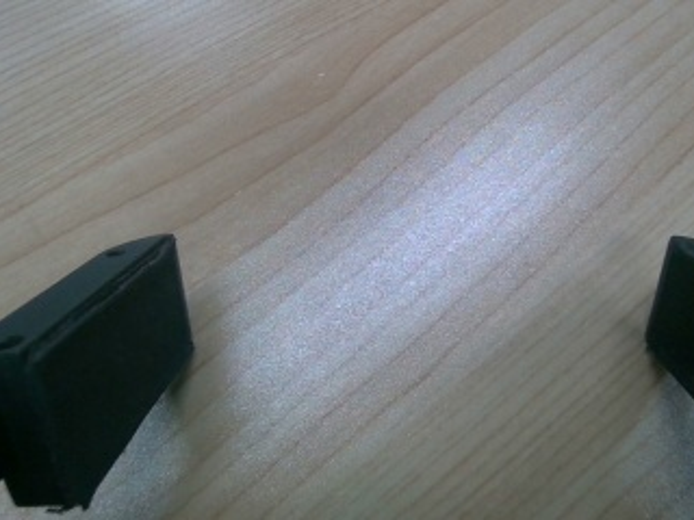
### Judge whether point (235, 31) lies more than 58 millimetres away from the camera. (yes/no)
Yes

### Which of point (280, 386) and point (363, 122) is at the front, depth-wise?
point (280, 386)

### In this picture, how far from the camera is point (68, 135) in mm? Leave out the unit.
123

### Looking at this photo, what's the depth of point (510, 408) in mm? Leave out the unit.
91

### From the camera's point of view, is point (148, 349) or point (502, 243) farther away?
point (502, 243)

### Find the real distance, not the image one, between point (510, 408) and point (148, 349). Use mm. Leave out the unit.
67

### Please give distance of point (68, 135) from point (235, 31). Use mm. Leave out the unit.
51

